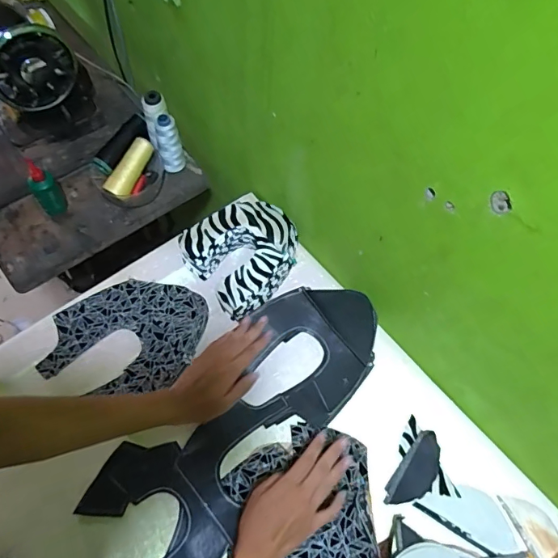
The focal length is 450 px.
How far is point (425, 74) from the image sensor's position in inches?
15.75

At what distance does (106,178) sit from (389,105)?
0.518 metres

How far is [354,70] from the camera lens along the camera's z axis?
46.2cm

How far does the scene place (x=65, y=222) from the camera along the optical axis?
0.763 meters

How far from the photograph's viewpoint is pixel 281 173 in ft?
2.359

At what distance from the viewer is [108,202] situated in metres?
0.793

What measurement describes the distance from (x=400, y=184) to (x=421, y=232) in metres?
0.059

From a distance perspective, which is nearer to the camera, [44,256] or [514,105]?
[514,105]

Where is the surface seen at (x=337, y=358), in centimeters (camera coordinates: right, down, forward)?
(8.3, 11.6, 65.6)

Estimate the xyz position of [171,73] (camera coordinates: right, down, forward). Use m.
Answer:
(-0.210, -0.396, 0.865)

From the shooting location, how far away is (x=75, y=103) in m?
0.815

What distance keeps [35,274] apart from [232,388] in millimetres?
391

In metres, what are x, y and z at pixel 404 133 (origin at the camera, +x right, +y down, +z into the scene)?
(0.125, -0.146, 0.460)

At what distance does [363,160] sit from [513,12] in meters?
0.239

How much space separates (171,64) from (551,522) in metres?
0.941

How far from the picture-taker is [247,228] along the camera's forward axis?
70.9 cm

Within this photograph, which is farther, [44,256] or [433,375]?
[44,256]

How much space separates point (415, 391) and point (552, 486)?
0.197 m

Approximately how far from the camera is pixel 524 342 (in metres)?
0.497

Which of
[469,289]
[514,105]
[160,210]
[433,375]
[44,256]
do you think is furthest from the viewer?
[160,210]

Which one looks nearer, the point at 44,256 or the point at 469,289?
the point at 469,289

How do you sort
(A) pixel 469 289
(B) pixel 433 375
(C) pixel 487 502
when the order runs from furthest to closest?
(B) pixel 433 375 > (C) pixel 487 502 > (A) pixel 469 289

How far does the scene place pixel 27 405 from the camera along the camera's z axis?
426 millimetres
